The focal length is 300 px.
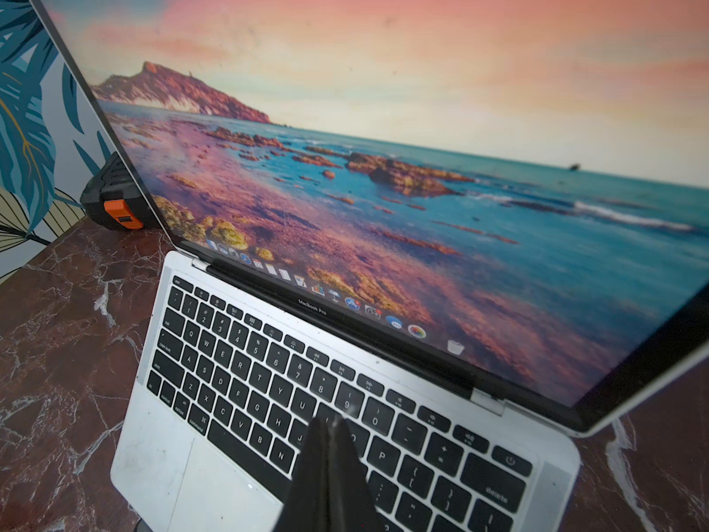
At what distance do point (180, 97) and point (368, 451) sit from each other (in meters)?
0.208

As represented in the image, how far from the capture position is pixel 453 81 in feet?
0.285

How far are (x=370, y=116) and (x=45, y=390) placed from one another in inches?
19.11

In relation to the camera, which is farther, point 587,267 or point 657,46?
point 587,267

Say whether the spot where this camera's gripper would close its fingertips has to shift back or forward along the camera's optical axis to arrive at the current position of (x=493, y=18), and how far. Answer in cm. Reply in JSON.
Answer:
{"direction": "back", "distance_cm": 2.0}

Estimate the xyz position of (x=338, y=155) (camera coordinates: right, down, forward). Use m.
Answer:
(-0.007, -0.041, 0.118)

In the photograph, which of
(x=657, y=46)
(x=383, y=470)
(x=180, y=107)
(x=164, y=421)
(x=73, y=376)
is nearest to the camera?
(x=657, y=46)

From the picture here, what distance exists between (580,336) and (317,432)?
0.334 ft

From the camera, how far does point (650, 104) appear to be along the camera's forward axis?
7.4 cm

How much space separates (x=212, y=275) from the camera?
0.769ft

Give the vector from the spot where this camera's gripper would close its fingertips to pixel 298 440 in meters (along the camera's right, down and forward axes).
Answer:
(-0.030, 0.060, 0.105)

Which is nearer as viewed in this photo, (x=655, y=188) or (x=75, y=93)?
(x=655, y=188)

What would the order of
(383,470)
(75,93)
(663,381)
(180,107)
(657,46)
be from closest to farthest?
(657,46) < (663,381) < (180,107) < (383,470) < (75,93)

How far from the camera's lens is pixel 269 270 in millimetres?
202

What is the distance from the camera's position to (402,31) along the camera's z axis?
84 millimetres

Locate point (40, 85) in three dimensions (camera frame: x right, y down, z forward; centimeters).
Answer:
(-54.2, -29.0, 45.8)

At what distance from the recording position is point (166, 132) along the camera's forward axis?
0.156 m

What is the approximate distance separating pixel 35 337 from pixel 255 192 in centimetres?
47.3

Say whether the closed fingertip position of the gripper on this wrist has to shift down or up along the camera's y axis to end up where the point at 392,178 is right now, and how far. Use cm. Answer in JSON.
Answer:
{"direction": "up", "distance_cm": 8.0}

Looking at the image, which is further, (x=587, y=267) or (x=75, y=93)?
(x=75, y=93)

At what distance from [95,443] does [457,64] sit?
43.2cm

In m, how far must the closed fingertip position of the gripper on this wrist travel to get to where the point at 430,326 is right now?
0.080

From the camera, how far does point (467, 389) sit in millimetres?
170

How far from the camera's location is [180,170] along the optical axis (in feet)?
0.573

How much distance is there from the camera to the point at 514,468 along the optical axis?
6.24 inches

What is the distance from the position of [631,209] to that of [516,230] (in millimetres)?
27

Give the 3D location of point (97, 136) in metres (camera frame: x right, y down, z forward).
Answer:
(-0.523, -0.246, 0.553)
